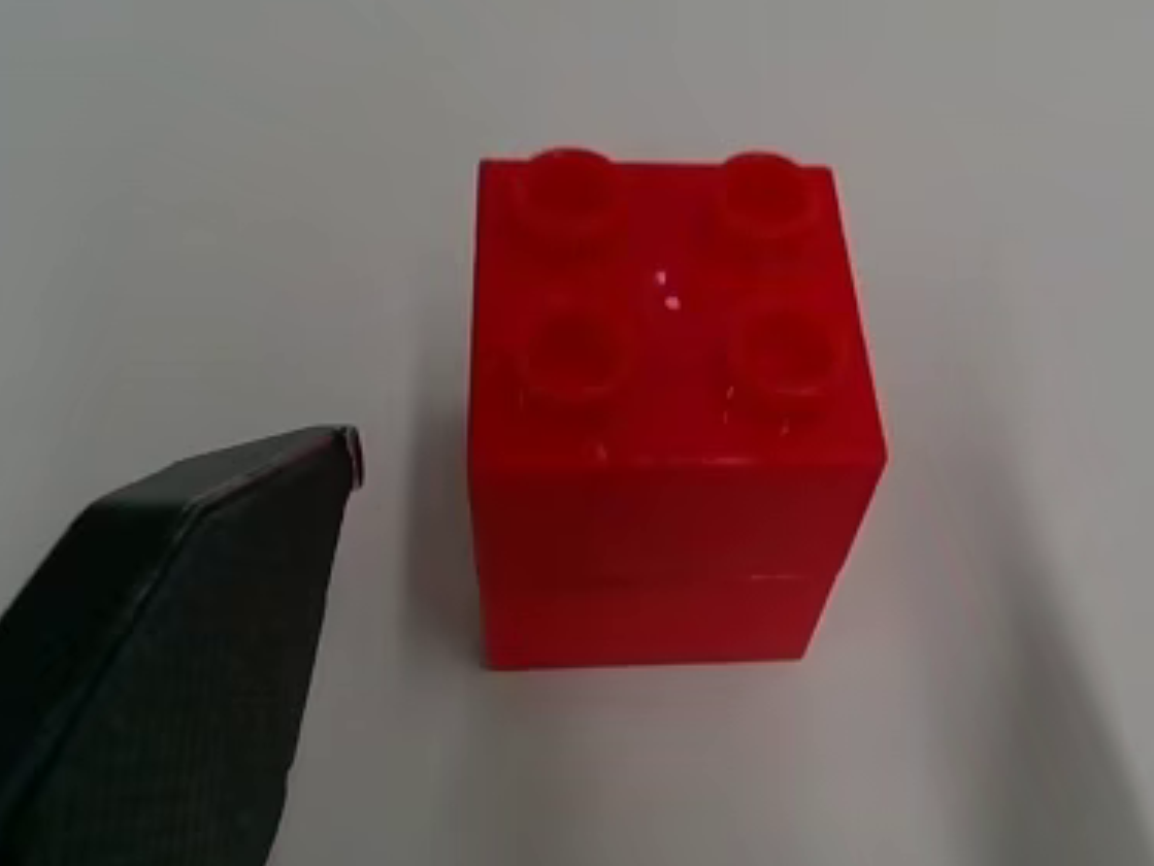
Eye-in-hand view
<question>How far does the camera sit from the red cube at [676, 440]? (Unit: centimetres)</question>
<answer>I'd say 9.2 cm.</answer>
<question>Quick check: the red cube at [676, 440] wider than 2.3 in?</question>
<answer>No</answer>
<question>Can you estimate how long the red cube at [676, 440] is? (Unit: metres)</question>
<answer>0.047 m.</answer>
